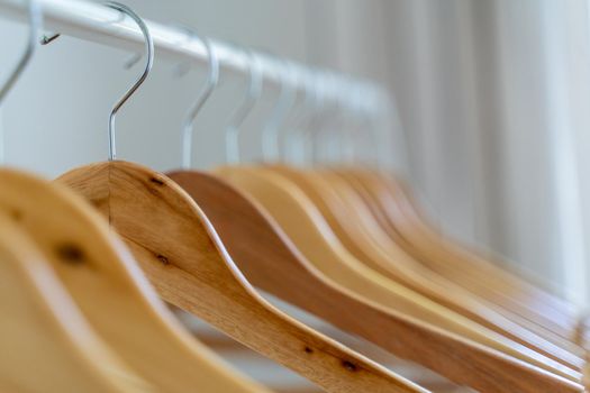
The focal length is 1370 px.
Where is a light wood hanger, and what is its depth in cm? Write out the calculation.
Pixel: (402, 265)
Endpoints: (274, 166), (580, 368)
Size in pixels = √((580 - 274)² + (368 - 166)²) = 367 px
True size ≈ 24.4 cm
Distance from the camera = focal length × true size / size in pixels = 1370 × 24.4 / 367 = 91.1 cm
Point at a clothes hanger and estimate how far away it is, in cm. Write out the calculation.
Pixel: (368, 241)
Endpoints: (264, 167), (579, 367)
Size in pixels = √((579 - 264)² + (367 - 167)²) = 373 px
True size ≈ 25.0 cm
Distance from the camera = focal length × true size / size in pixels = 1370 × 25.0 / 373 = 91.8 cm
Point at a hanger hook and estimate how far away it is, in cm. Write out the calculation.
Pixel: (199, 100)
Endpoints: (183, 168), (209, 40)
Size in pixels = √((209 - 183)² + (168 - 40)²) = 131 px
True size ≈ 8.2 cm
Distance from the camera = focal length × true size / size in pixels = 1370 × 8.2 / 131 = 85.8 cm
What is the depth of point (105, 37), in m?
0.73
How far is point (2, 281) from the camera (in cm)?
54.4
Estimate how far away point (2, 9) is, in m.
0.64
